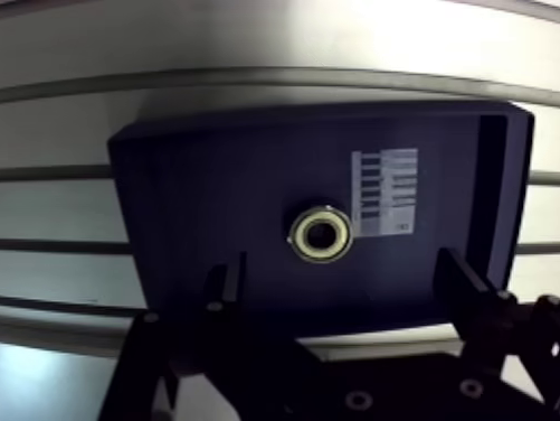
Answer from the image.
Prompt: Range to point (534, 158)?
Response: 22.4 cm

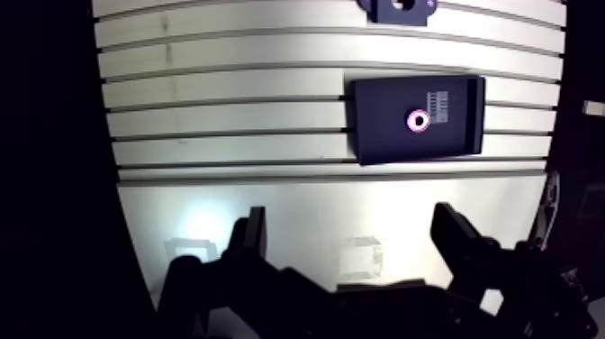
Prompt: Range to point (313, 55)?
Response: 47.1 cm

